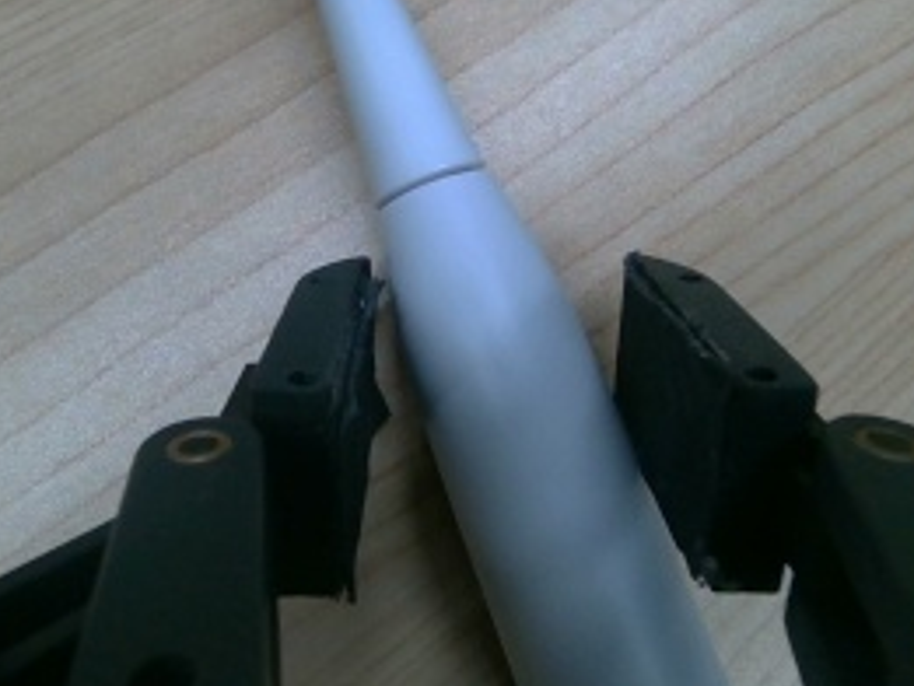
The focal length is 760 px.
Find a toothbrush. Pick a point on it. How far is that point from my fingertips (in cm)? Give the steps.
Where the fingertips would meet: at (485, 327), depth ≈ 11.4 cm
Toothbrush: at (576, 565), depth ≈ 7.9 cm
Forward = object depth - fingertip depth = 7.9 - 11.4 = -3.5 cm
Right of the fingertips ≈ 0.7 cm
Down from the fingertips ≈ 2.2 cm
Total distance = sqrt(forward^2 + right^2 + down^2) = sqrt((-3.5)^2 + 0.7^2 + 2.2^2) = 4.2 cm
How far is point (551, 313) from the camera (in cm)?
8.6
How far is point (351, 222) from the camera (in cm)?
11.3
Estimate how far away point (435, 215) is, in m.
0.087
